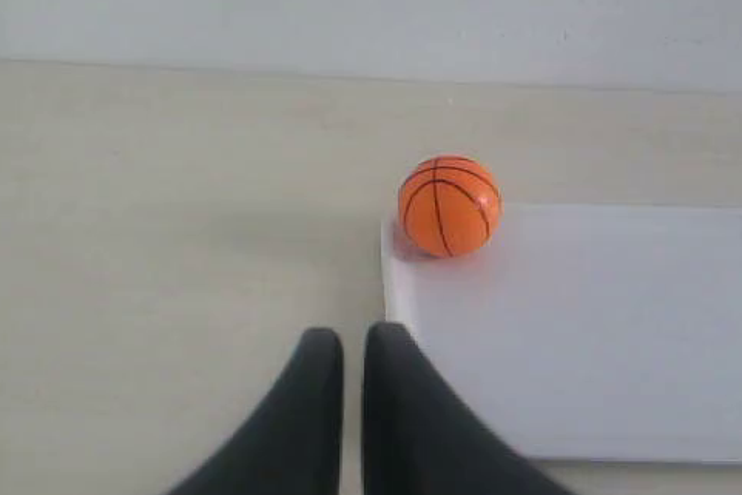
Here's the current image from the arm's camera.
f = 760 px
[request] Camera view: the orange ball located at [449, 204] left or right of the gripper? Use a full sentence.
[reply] To grasp the orange ball located at [449, 204], the jaws have to slide right.
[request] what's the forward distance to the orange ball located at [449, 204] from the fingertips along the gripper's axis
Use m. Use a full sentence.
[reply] The approach depth from the fingertips to the orange ball located at [449, 204] is about 0.294 meters.
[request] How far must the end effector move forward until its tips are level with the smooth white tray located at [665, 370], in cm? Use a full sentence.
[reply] The approach depth from the fingertips to the smooth white tray located at [665, 370] is about 22.9 centimeters.
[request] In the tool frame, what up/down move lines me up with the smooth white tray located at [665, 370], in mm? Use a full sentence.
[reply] The up/down move of the end effector in its own frame that lines it up with the smooth white tray located at [665, 370] is 136 millimeters down.
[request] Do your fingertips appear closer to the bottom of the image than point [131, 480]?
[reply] No.
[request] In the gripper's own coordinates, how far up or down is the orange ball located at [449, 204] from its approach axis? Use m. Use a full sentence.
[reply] The up/down offset of the orange ball located at [449, 204] from the tool axis, in the gripper's frame, is 0.071 meters down.
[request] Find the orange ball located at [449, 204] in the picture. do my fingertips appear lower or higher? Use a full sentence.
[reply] The fingertips are lower in the picture.
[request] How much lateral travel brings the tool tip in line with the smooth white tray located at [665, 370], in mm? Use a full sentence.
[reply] Laterally, the smooth white tray located at [665, 370] lies away from the gripper tips by 154 millimeters right.
